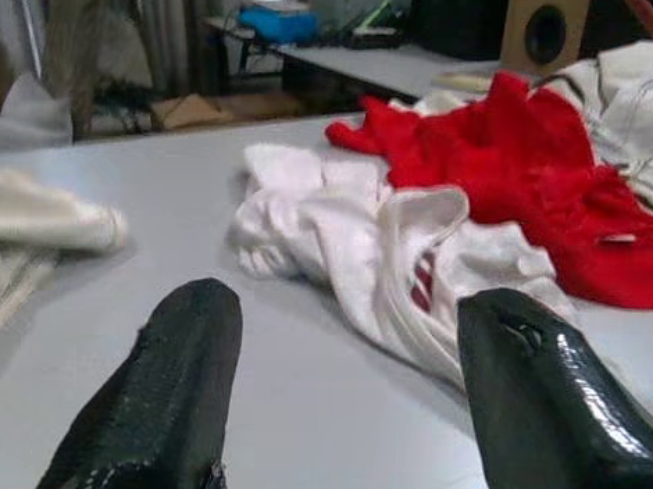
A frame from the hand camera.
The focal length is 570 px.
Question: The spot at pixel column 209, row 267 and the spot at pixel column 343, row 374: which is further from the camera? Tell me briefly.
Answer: Probably the spot at pixel column 209, row 267.

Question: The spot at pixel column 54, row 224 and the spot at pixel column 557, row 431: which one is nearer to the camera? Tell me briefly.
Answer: The spot at pixel column 557, row 431 is the nearer one.

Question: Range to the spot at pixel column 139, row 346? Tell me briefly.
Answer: Depth: 7.4 cm.

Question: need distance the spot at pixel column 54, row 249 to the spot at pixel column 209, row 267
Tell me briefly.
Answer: Somewhere around 12.2 cm.

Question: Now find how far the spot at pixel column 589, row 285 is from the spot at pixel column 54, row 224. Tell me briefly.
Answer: It comes to 39.7 cm.

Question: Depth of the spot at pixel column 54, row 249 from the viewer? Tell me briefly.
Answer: I'd say 44.2 cm.

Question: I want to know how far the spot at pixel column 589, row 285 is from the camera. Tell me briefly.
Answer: Somewhere near 41.4 cm.

